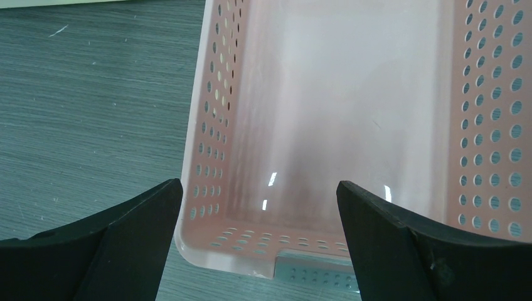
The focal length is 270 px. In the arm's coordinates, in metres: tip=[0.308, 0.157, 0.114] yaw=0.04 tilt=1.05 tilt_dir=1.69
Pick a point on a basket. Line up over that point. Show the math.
Basket: pixel (368, 92)
Spot straight below the gripper: (274, 192)
Offset right in the picture ≈ 0.088 m
Offset up in the picture ≈ 0.090 m
Picture right, in the arm's axes = (cos(yaw), sin(yaw)) = (cos(0.04), sin(0.04)) = (0.999, 0.040)
Picture up, in the arm's axes = (-sin(yaw), cos(yaw)) = (-0.040, 0.999)
Move = offset right × picture right + offset up × picture up = 0.088 × (0.999, 0.040) + 0.090 × (-0.040, 0.999) = (0.084, 0.093) m
New position = tip + move = (0.308, 0.157) + (0.084, 0.093) = (0.392, 0.250) m
Distance to move = √(0.084² + 0.093²) = 0.125 m
Already lined up (within 0.02 m)? 0.125 ≥ 0.02, so no
